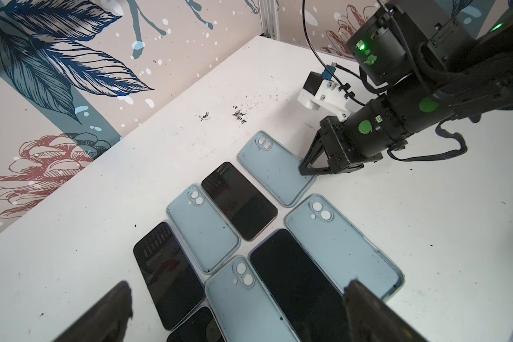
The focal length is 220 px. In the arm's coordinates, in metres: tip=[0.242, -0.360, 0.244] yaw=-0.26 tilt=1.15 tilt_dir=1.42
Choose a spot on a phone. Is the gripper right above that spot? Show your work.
Phone: pixel (241, 201)
Spot straight below the gripper: (279, 330)
Offset right in the picture ≈ -0.043 m
Offset up in the picture ≈ 0.176 m
Picture right, in the arm's axes = (cos(yaw), sin(yaw)) = (cos(-0.26), sin(-0.26)) = (0.966, -0.257)
Picture up, in the arm's axes = (-sin(yaw), cos(yaw)) = (0.257, 0.966)
Move = offset right * picture right + offset up * picture up = -0.043 * (0.966, -0.257) + 0.176 * (0.257, 0.966) = (0.004, 0.181) m
New position = tip + move = (0.242, -0.360) + (0.004, 0.181) = (0.246, -0.179) m
Length of the move = sqrt(0.004^2 + 0.181^2) = 0.181 m
Lined up (within 0.02 m)? 0.181 >= 0.02, so no
